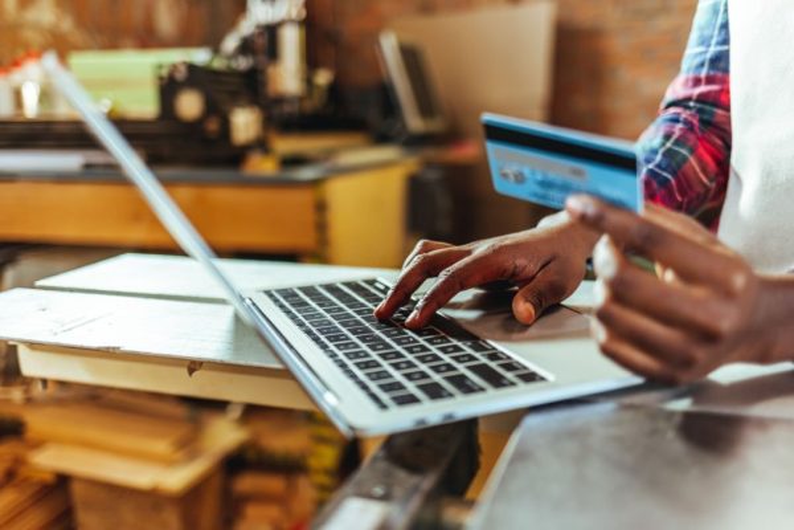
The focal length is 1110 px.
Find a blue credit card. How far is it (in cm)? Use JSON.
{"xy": [560, 163], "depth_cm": 53.9}
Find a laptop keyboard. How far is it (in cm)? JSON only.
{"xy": [397, 346], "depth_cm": 60.6}
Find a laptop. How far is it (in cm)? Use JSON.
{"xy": [360, 343], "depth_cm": 61.0}
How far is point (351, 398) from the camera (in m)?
0.533
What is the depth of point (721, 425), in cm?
52.5
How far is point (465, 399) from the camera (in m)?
0.529
